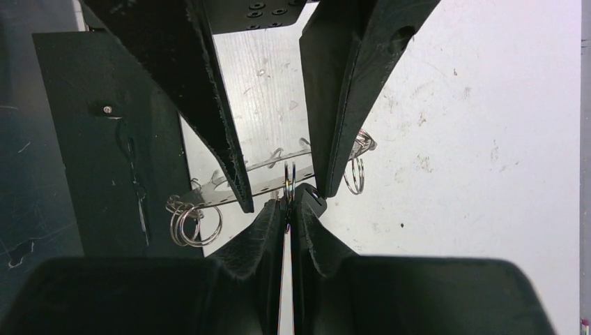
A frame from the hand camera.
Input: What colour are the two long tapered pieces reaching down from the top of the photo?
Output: Black
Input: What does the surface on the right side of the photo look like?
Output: White with small marks
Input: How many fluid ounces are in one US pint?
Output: 16 fluid ounces
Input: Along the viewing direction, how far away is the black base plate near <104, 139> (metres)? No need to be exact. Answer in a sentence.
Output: The black base plate near <104, 139> sits about 0.35 metres away.
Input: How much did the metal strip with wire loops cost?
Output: The photo doesn't show what the metal strip cost, so I can't tell.
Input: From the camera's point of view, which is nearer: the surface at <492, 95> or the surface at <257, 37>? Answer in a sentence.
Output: That's the surface at <257, 37>.
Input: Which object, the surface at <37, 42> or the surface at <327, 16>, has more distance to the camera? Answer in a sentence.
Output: The surface at <37, 42> is more distant.
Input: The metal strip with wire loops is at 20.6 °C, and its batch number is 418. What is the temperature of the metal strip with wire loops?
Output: 20.6 °C
